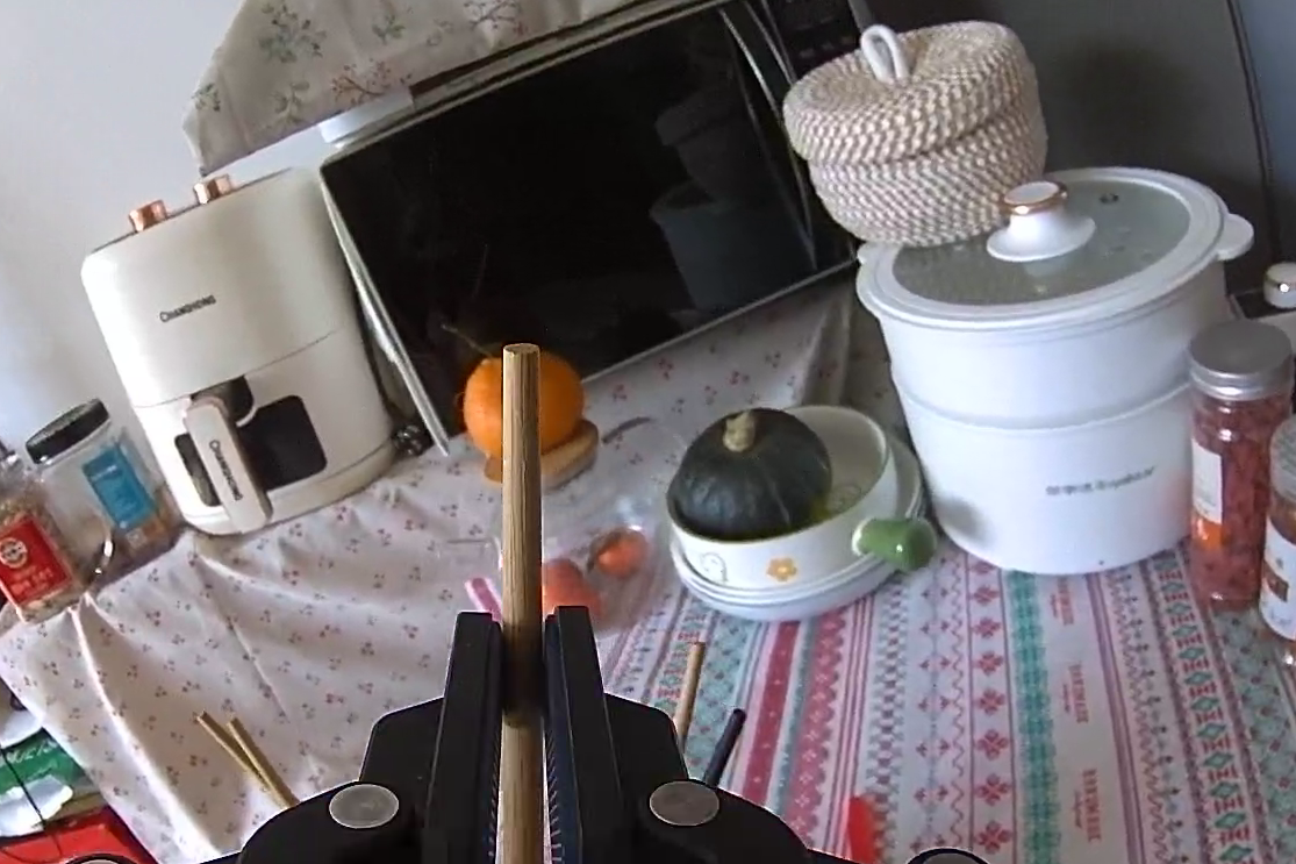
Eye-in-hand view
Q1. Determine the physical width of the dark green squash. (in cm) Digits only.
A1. 10.1

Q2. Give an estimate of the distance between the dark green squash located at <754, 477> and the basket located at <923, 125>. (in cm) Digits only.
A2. 23.4

